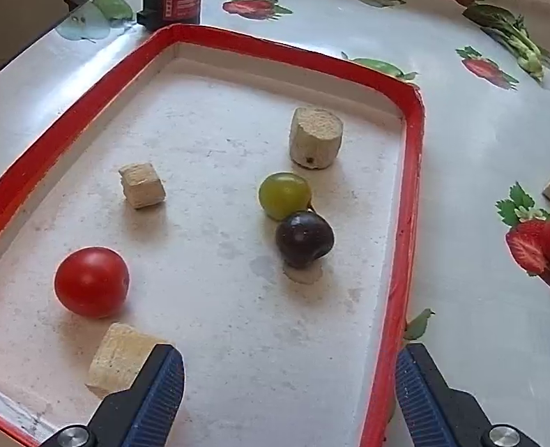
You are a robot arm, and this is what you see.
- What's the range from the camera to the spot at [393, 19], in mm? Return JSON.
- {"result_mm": 464}
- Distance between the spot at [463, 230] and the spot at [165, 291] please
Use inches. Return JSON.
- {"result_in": 7.1}
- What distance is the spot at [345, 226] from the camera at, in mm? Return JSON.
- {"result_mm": 238}
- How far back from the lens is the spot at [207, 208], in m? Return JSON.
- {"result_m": 0.232}
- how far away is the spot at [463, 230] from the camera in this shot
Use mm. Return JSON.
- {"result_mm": 252}
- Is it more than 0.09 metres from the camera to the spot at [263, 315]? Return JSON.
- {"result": true}
